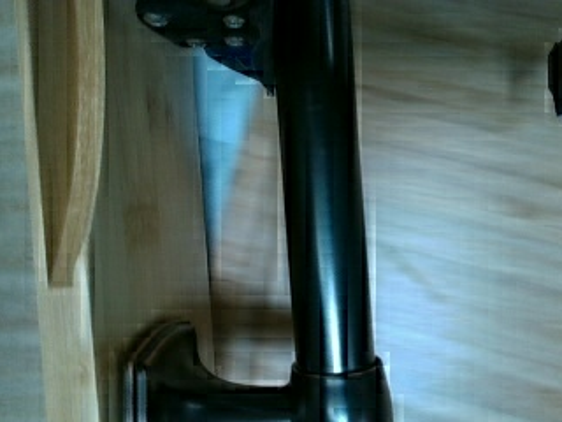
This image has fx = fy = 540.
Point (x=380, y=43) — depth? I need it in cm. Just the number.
21.2
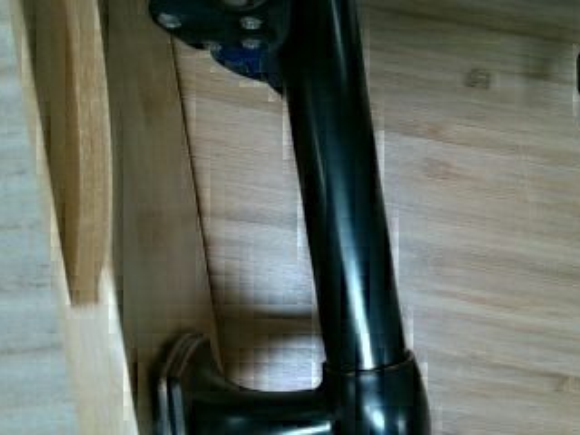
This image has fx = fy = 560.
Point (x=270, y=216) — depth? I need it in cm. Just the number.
21.7
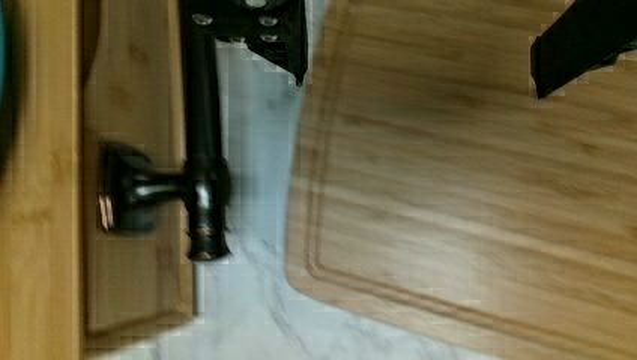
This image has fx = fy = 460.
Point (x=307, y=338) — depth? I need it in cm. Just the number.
32.7
